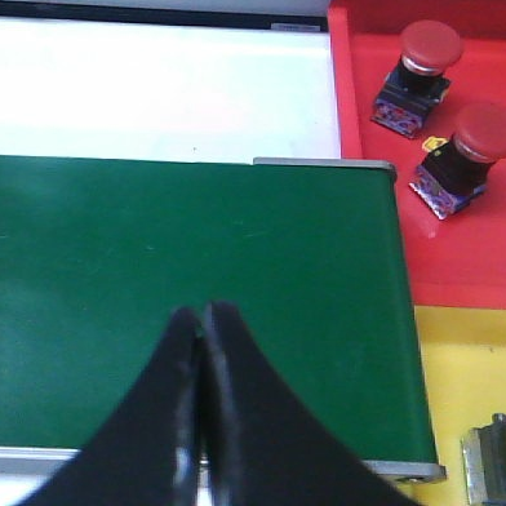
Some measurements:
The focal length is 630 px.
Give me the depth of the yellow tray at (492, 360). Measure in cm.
36.1 centimeters, roughly.
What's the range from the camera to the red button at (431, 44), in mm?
Roughly 384 millimeters.
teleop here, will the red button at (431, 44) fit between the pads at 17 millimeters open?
No
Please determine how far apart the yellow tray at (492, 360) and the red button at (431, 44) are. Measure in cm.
About 18.6 centimeters apart.
